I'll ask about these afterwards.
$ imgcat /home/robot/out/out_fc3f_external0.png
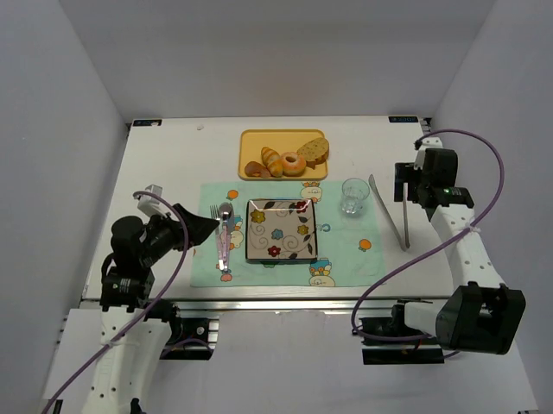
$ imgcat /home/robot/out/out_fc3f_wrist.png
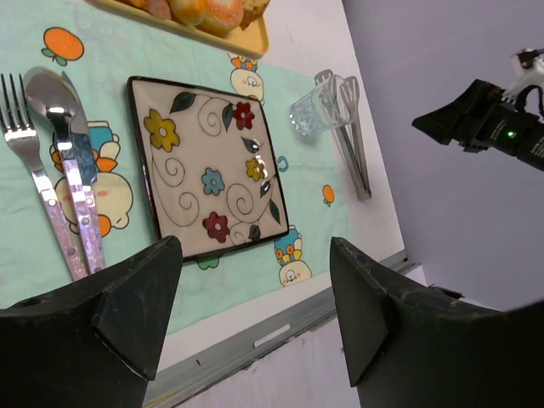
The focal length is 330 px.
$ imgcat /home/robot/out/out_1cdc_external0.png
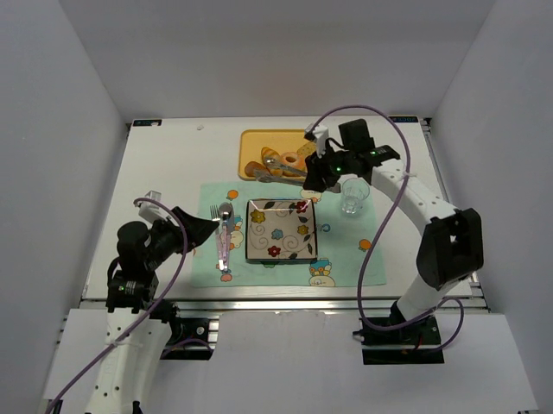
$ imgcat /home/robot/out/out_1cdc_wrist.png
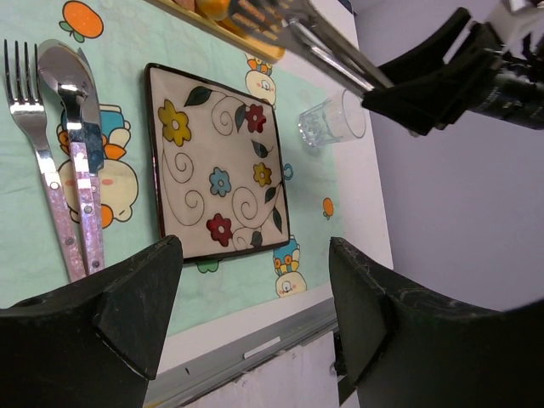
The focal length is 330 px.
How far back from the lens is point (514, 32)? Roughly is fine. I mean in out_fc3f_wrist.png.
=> I'd say 68 cm.
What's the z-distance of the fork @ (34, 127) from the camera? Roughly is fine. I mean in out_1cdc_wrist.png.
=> Approximately 27 cm.
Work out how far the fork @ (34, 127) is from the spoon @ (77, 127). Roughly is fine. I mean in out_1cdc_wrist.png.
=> Looks like 3 cm.
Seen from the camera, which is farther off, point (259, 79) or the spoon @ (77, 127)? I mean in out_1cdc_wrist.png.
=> Point (259, 79) is farther.
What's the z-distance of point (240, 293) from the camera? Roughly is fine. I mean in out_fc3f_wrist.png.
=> It's about 43 cm away.
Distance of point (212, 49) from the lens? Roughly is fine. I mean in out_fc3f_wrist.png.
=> About 48 cm from the camera.
